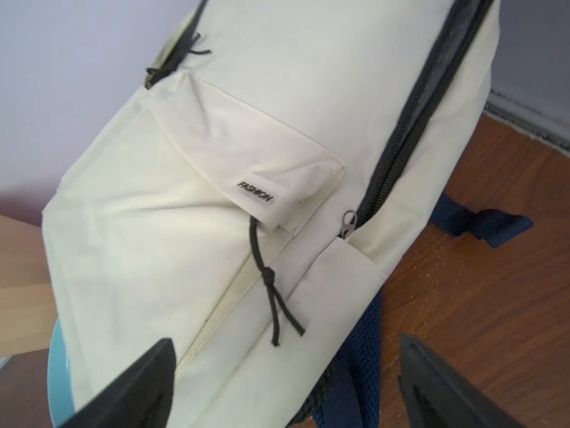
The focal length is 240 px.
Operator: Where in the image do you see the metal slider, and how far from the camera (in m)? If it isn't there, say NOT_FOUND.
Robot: (349, 222), 0.157 m
